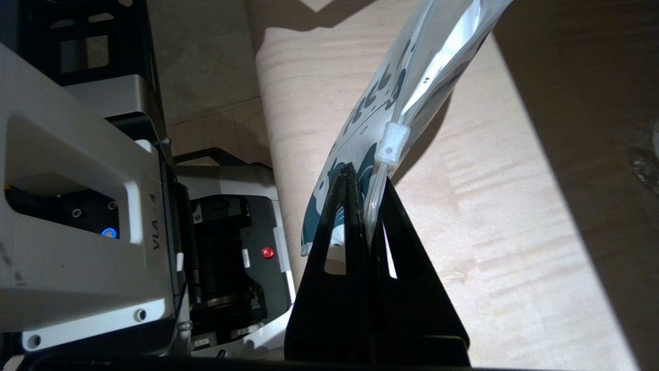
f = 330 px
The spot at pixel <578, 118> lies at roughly 10.4 in from the camera.
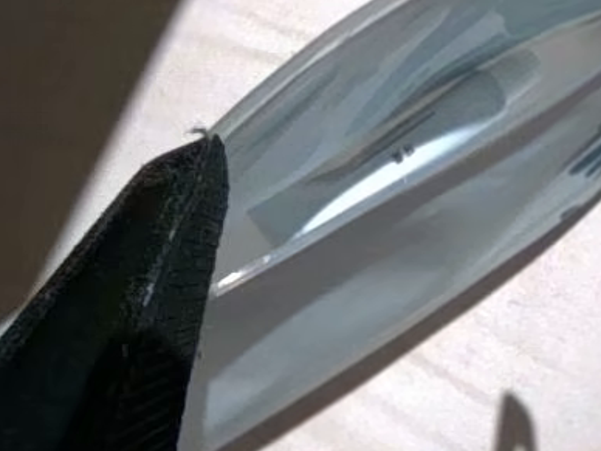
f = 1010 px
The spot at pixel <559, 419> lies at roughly 11.4 in from the camera.
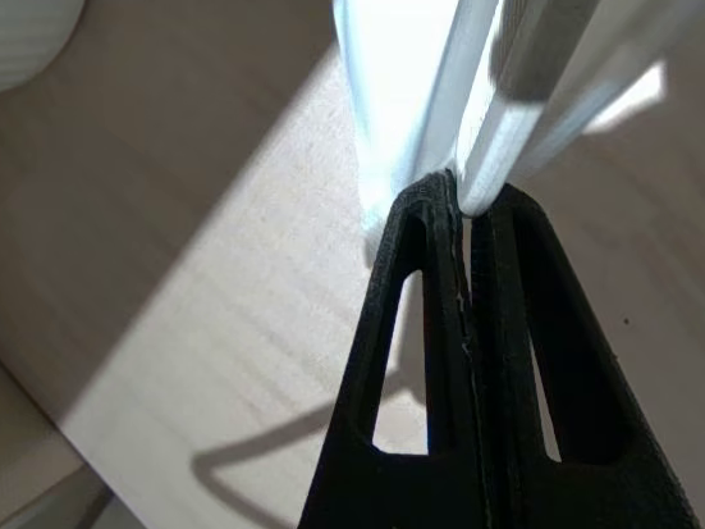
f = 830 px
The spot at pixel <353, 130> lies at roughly 7.7 in from the camera.
